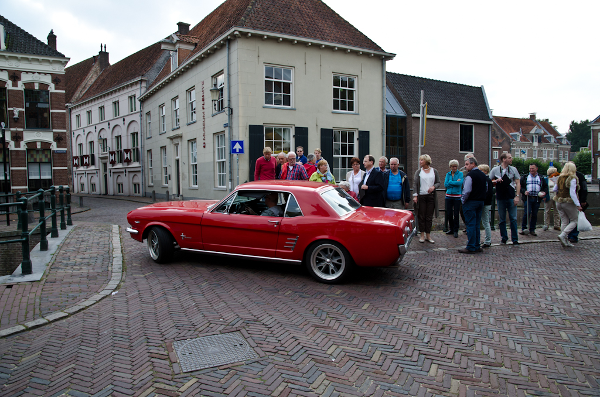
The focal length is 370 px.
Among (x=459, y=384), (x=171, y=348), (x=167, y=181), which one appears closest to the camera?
(x=459, y=384)

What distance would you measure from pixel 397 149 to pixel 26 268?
23.6m

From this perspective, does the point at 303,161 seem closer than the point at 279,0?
Yes

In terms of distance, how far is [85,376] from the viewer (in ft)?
9.56

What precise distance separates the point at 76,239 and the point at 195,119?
1066cm

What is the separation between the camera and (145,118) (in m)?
25.3

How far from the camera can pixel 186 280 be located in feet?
17.4

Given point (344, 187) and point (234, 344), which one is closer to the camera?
point (234, 344)

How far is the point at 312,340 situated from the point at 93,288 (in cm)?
325

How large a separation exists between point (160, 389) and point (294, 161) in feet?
18.8

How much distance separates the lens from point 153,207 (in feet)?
21.2

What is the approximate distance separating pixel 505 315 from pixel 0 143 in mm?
24004

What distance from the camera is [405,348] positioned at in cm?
330

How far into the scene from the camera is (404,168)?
25844 millimetres

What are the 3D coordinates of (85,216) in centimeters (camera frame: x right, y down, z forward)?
(-845, 70, 1447)

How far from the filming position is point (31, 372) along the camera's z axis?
3.00 metres

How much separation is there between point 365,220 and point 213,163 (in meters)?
12.5

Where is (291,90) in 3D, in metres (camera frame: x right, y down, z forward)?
(-0.35, -4.51, 15.29)

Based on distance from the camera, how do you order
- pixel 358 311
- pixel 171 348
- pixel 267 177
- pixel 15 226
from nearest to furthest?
pixel 171 348 < pixel 358 311 < pixel 267 177 < pixel 15 226

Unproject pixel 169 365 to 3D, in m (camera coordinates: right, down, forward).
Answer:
(-1.09, 1.39, 3.05)

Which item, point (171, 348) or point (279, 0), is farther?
point (279, 0)

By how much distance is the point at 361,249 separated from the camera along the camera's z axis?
4.90 meters

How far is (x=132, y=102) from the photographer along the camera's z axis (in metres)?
27.0
